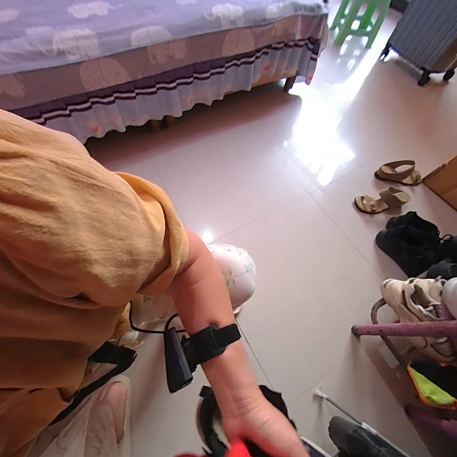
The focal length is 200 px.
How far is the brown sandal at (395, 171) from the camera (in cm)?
100.0
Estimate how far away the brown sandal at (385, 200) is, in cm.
92.5
